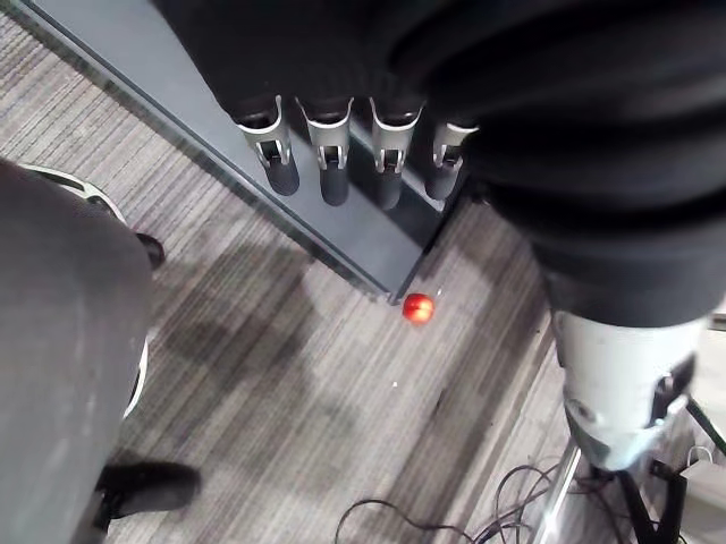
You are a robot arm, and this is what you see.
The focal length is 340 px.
Q1. Depth estimate for the spot at pixel <43, 78>, please. (in centimeters) Round it. Leave out the unit.
A1. 48

Q2. Kindly provide the distance between the spot at pixel <61, 155> and the spot at pixel <83, 370>. (in centimeters) Round it. Leave out the unit.
A2. 53

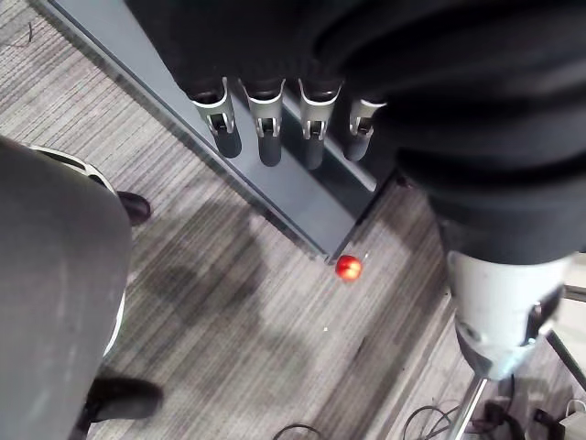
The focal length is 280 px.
Q3. Depth estimate for the spot at pixel <127, 347>, please. (in centimeters) Round it. Leave out the unit.
A3. 54

Q4. Kindly provide the distance between the spot at pixel <172, 176> and the spot at pixel <491, 280>. (in centimeters) Round it. Leave out the unit.
A4. 60

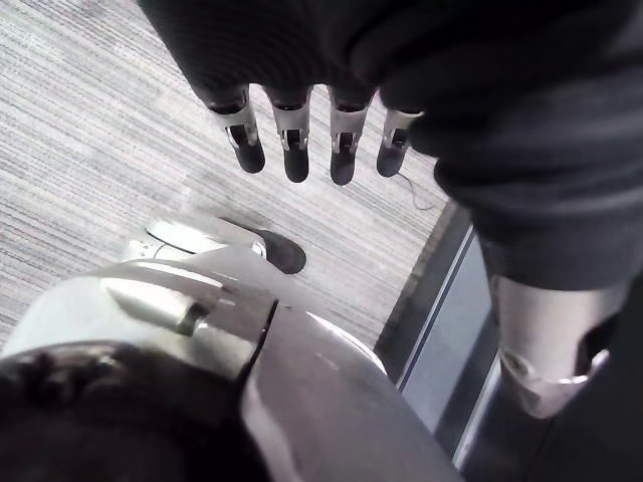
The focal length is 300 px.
Q5. Depth estimate for the spot at pixel <91, 288>, please. (in centimeters) Round it. Leave out the unit.
A5. 11

Q6. Kindly provide the distance between the spot at pixel <373, 460> and the spot at pixel <91, 288>. (in centimeters) Round it. Leave out the unit.
A6. 11

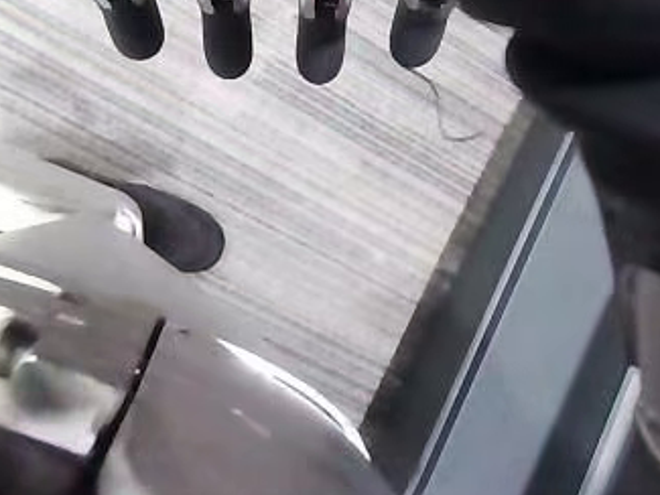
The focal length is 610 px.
Q7. Depth estimate for the spot at pixel <583, 378>, please. (in centimeters) Round it. Leave out the unit.
A7. 57

Q8. Kindly provide the distance between the spot at pixel <315, 13> and the spot at pixel <642, 356>. (in centimeters) Round it. Leave out the unit.
A8. 12

